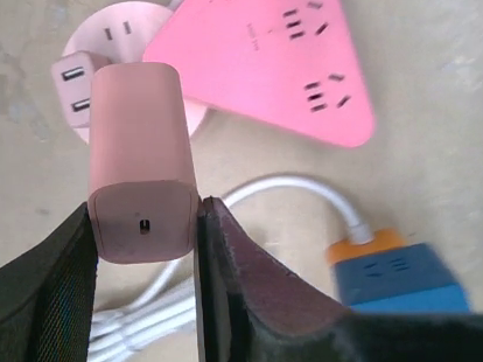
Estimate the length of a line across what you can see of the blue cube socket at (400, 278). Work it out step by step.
True size ≈ 6.0 cm
Edge pixels: (336, 278), (455, 278)
Size in pixels = 455 − 336 = 119 px
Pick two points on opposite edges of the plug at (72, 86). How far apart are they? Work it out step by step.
True size ≈ 3.6 cm
Edge pixels: (64, 114), (84, 51)
Size in pixels = √((84 − 64)² + (114 − 51)²) = 66 px
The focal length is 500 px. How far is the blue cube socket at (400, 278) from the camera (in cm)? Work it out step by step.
Depth = focal length × true size / size in pixels = 500 × 6.0 / 119 = 25.2 cm
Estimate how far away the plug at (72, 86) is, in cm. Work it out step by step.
Depth = focal length × true size / size in pixels = 500 × 3.6 / 66 = 27.3 cm
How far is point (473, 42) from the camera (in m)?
0.309
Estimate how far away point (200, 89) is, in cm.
28.1
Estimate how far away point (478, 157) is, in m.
0.314
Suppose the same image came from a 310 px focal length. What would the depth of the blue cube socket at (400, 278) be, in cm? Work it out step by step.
Depth = focal length × true size / size in pixels = 310 × 6.0 / 119 = 15.6 cm
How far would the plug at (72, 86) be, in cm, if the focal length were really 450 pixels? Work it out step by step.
Depth = focal length × true size / size in pixels = 450 × 3.6 / 66 = 24.5 cm
